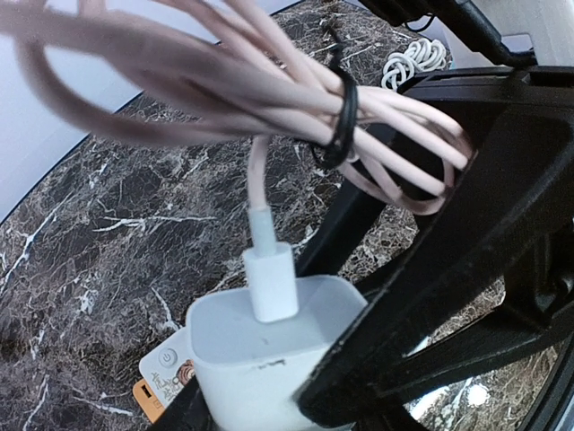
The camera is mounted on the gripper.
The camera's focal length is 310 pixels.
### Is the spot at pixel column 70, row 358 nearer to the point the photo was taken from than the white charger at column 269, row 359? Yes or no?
No.

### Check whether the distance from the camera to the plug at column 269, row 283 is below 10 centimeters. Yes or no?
Yes.

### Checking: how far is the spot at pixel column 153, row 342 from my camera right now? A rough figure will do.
29 centimeters, roughly.

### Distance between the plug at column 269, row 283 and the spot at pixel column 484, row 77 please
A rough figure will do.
About 8 centimeters apart.

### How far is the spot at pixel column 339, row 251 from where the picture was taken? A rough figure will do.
The camera is 9 centimeters from the spot at pixel column 339, row 251.

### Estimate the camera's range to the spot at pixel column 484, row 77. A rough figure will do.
Its depth is about 6 centimeters.

